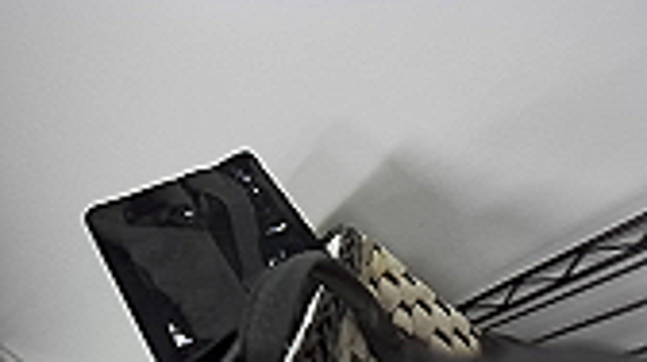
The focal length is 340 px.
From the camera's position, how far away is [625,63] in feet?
0.708

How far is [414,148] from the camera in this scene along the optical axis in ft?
0.972

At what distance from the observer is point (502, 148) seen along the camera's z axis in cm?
26.9

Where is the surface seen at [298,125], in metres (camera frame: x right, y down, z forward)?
(-0.015, -0.057, 0.325)

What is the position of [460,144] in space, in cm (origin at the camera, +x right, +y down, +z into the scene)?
(12.2, -3.3, 28.0)

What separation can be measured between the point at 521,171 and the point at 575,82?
0.074m

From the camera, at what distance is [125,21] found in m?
0.338

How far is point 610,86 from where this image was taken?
22.4cm

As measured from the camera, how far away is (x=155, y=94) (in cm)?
37.2

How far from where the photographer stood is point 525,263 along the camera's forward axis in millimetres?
307

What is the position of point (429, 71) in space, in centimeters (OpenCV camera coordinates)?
(9.0, -8.8, 26.1)

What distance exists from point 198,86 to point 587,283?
1.335 ft

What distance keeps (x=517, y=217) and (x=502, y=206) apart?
17 mm

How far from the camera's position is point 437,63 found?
25.6cm

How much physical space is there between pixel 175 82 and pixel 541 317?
43.5 cm

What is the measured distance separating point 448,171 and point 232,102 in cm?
21.7

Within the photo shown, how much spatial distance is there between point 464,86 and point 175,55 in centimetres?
27.2

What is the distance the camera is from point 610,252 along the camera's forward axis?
270 mm
